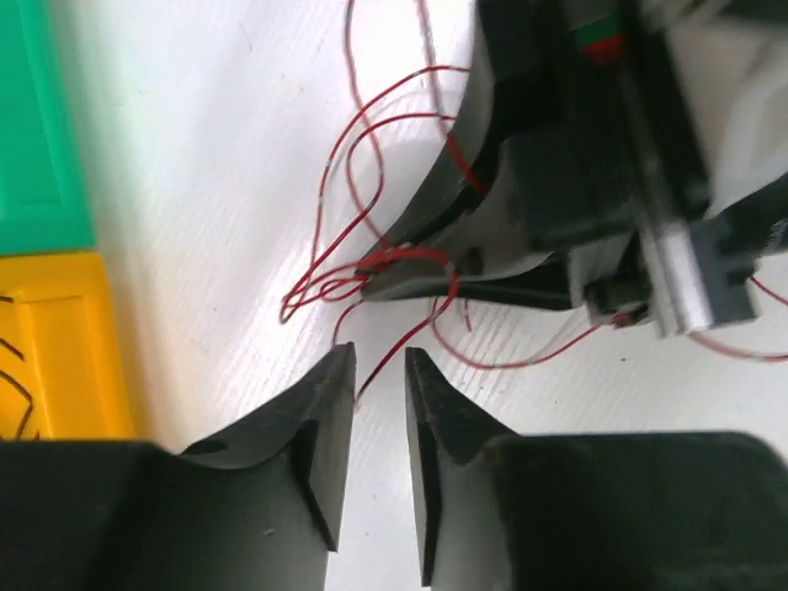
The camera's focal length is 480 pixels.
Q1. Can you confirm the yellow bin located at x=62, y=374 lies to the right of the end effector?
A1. No.

